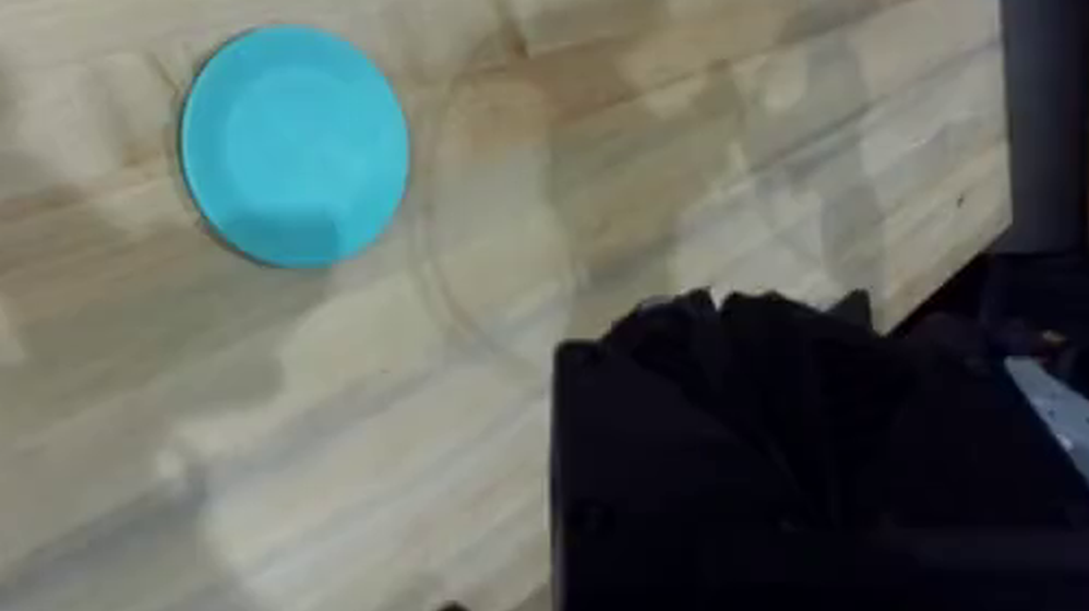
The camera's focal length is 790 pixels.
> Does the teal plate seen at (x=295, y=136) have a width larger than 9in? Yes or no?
no
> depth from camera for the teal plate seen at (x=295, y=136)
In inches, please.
15.2
